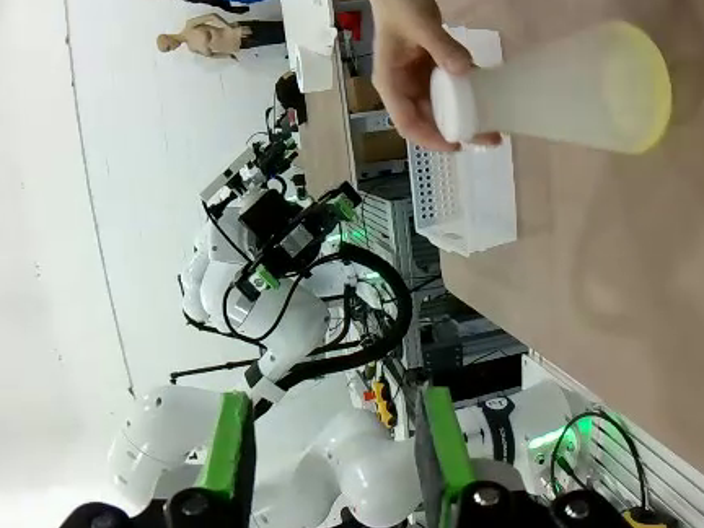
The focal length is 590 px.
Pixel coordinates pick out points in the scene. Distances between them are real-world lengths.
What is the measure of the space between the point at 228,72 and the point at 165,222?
1335 millimetres

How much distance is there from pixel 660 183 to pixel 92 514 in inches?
19.29

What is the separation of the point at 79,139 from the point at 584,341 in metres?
4.56

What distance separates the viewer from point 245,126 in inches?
185.00

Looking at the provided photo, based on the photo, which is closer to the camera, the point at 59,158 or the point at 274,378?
the point at 274,378

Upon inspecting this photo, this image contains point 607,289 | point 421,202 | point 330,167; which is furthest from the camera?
point 330,167

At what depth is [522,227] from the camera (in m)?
0.72

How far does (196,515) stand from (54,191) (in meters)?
4.91

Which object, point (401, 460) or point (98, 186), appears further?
point (98, 186)

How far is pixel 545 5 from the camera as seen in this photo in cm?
56.9

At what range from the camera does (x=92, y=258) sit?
452.8 centimetres

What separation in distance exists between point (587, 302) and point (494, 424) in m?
0.35

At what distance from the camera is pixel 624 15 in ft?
1.47

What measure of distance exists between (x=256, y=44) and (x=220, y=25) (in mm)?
335

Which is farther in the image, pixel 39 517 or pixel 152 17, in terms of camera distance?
pixel 152 17

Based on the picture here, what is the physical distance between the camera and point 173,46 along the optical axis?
4.32 meters

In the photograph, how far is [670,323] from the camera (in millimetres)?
464

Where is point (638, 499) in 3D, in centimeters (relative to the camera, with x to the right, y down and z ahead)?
(41.1, 33.2, 72.8)

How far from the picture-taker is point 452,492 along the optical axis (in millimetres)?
106

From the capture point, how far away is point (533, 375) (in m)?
1.00

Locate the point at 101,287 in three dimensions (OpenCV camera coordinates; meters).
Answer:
(-2.072, 0.196, 4.601)

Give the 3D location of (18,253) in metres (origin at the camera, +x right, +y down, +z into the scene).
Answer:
(-2.759, -0.091, 4.364)

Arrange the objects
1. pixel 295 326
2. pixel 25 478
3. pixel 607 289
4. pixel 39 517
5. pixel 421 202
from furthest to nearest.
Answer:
pixel 25 478 → pixel 39 517 → pixel 421 202 → pixel 295 326 → pixel 607 289
